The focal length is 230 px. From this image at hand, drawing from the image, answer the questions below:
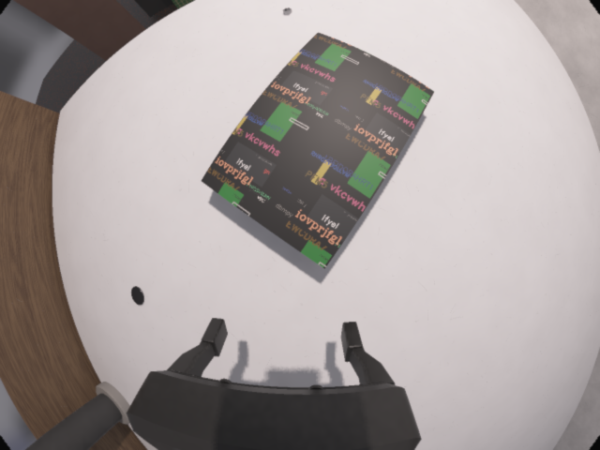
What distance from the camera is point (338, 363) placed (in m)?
0.186

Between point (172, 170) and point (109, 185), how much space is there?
0.117m

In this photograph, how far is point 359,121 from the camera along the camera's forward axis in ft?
0.520

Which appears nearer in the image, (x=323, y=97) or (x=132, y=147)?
(x=323, y=97)

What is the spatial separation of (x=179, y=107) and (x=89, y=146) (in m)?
0.192

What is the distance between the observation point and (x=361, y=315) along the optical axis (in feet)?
0.603

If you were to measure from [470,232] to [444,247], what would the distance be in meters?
0.032

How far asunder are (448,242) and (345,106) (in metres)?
0.147

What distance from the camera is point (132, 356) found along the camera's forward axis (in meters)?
0.218

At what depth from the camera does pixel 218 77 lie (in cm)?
20.2

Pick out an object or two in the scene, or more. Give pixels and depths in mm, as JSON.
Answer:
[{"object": "nut", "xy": [287, 10], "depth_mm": 192}, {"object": "coin", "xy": [137, 295], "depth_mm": 211}, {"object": "book", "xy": [319, 144], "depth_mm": 162}]

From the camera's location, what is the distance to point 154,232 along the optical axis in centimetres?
20.9

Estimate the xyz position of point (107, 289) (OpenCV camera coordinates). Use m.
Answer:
(-0.261, 0.087, 0.222)

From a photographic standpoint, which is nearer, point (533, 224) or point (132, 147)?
point (533, 224)

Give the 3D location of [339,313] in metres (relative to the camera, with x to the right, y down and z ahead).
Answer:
(0.035, 0.077, 0.186)

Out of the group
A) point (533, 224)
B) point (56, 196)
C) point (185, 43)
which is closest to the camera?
point (533, 224)

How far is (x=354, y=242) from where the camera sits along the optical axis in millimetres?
185

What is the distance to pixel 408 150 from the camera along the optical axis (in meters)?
0.179
